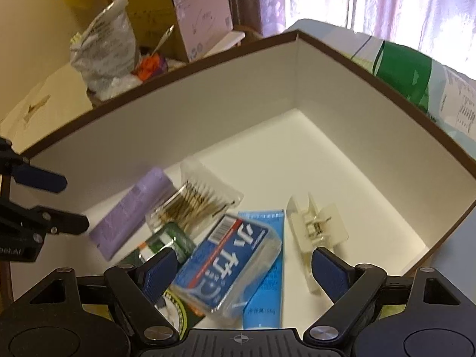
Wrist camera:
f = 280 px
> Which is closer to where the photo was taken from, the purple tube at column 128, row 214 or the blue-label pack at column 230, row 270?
blue-label pack
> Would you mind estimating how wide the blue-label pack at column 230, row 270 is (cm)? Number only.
6.0
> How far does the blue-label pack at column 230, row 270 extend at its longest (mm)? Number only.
85
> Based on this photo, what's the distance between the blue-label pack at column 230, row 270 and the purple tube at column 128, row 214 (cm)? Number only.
13.6
